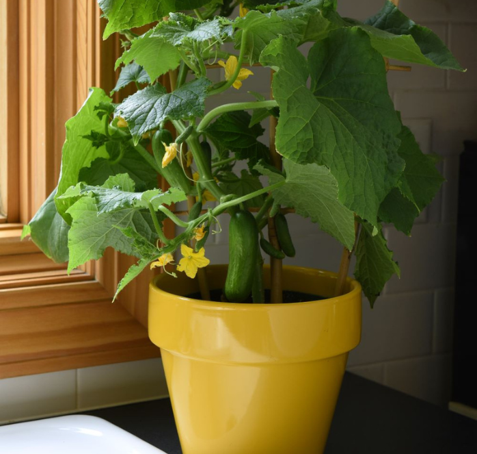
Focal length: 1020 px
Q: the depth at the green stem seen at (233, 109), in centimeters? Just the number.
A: 114.6
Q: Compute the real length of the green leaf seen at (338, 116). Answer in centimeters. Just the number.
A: 21.8
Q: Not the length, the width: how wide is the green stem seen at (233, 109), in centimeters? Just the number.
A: 0.9
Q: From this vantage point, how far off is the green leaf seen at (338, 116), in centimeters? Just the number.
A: 107.9
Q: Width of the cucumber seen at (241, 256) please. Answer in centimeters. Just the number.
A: 3.1
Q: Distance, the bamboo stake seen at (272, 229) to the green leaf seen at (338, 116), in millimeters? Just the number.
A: 221
